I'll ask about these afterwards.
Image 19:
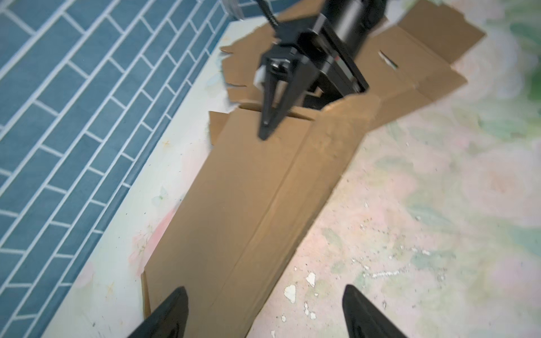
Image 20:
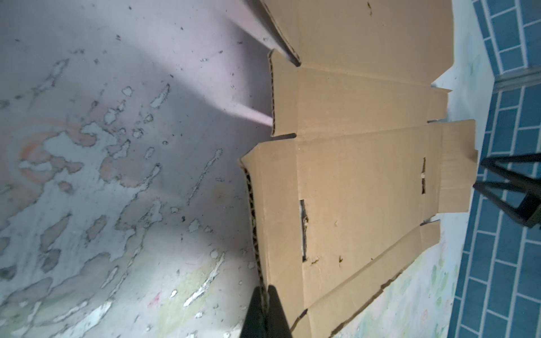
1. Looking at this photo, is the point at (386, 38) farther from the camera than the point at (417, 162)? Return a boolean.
false
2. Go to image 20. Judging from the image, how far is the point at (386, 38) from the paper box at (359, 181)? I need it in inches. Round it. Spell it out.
six inches
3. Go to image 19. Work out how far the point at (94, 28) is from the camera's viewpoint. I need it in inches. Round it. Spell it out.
fifteen inches
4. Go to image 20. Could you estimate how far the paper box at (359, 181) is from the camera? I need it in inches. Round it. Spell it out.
eight inches
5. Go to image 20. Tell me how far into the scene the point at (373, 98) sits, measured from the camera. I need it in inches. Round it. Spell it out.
eight inches
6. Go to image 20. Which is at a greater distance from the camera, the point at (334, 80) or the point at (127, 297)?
the point at (334, 80)
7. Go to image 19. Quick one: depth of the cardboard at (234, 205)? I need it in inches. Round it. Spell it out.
eight inches
